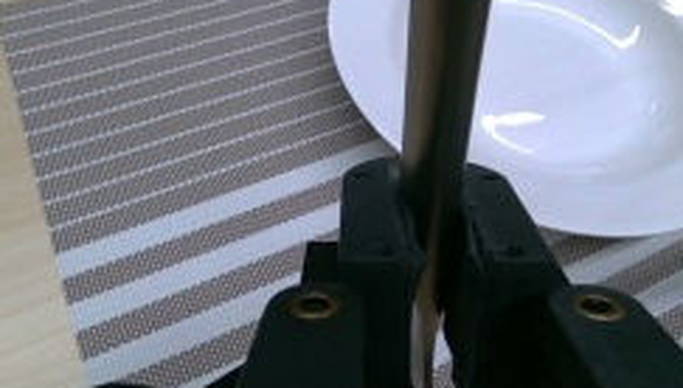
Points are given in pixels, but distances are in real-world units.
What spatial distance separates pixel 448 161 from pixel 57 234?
204 millimetres

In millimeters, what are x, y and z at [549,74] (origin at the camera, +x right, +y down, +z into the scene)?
(104, -60, 299)

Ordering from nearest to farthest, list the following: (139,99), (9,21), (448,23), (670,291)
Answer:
(448,23) < (670,291) < (139,99) < (9,21)

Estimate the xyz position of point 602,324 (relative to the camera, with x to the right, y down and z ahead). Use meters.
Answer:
(0.029, 0.015, 0.067)

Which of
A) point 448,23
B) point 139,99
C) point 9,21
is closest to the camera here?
point 448,23

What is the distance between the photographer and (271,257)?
24.4 centimetres

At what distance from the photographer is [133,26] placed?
30.7cm

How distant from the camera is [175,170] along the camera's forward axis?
26.3 cm

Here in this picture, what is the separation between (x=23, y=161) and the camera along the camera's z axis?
0.260m

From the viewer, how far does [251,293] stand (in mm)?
235

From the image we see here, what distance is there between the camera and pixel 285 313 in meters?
0.070

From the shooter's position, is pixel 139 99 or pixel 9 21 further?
pixel 9 21

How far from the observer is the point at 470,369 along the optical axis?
83 millimetres

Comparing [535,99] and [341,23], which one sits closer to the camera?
[341,23]

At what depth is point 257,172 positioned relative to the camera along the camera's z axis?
264 millimetres

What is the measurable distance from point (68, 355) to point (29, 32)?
16.7cm

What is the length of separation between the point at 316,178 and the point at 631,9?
0.193 m

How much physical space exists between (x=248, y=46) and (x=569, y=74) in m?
0.161

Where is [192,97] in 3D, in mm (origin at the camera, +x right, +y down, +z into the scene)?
(-69, -45, 285)

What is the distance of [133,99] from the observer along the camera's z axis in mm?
282

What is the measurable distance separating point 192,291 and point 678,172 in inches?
7.99

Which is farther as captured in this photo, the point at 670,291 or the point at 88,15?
the point at 88,15

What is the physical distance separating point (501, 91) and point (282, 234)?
12.8 cm
